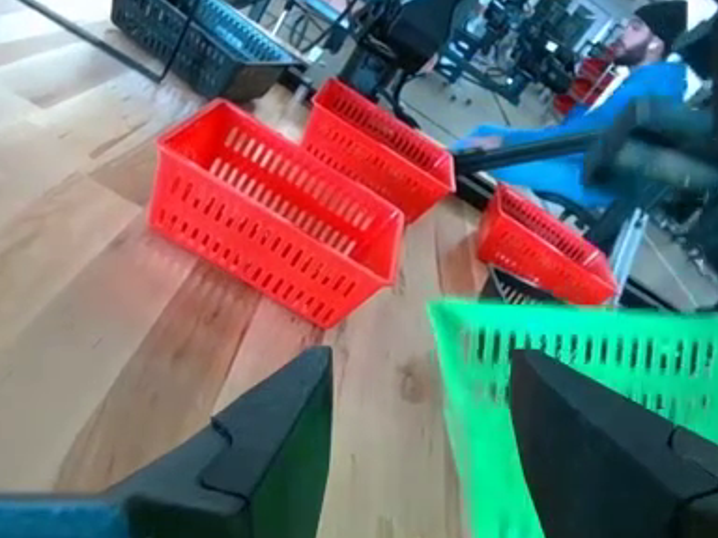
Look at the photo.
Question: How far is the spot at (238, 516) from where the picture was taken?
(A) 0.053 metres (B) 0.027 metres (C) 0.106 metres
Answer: A

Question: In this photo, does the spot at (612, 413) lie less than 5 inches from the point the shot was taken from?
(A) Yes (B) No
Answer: A

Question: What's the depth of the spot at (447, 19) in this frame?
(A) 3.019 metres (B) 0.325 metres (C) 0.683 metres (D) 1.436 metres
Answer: C

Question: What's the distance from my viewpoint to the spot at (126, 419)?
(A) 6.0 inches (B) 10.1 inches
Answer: B

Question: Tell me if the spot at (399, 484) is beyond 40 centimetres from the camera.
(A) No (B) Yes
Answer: A

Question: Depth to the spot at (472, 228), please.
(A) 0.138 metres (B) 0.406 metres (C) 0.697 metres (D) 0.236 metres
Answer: C

